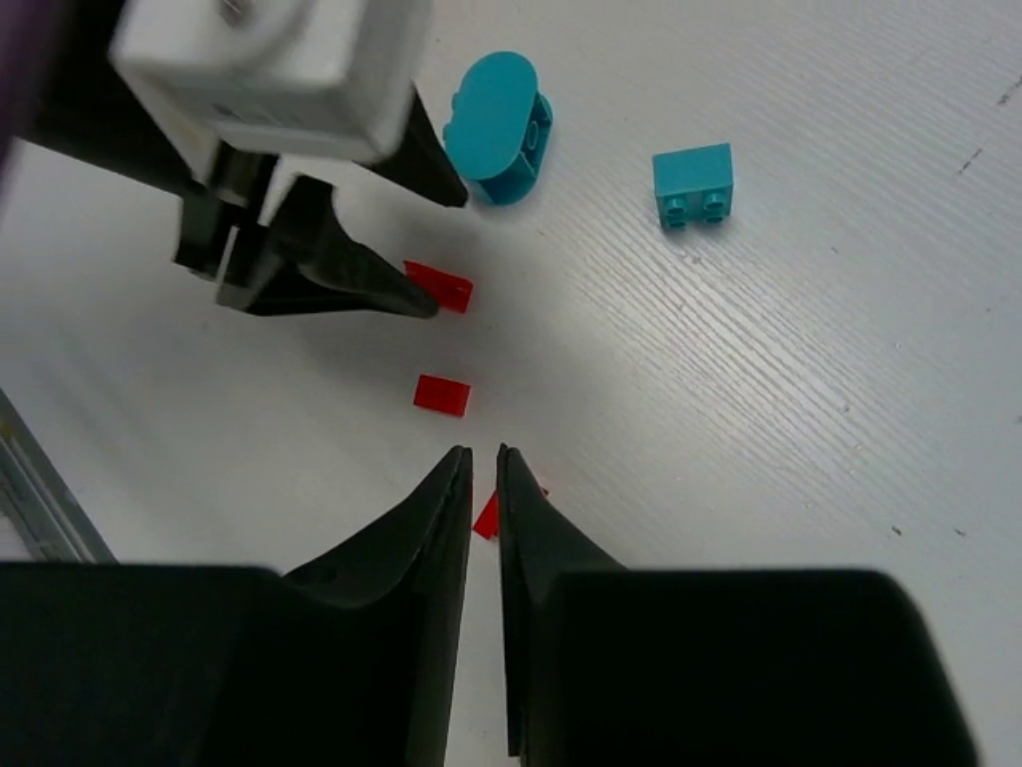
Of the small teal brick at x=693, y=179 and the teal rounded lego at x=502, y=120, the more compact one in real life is the small teal brick.
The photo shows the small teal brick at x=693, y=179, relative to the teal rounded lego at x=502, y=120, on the right.
